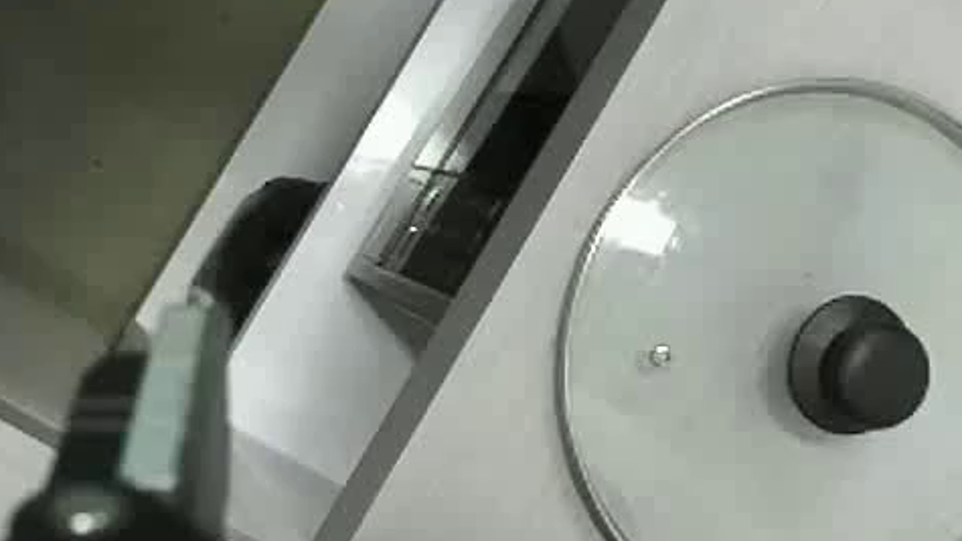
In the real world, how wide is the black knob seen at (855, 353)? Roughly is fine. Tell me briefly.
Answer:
Somewhere near 6 cm.
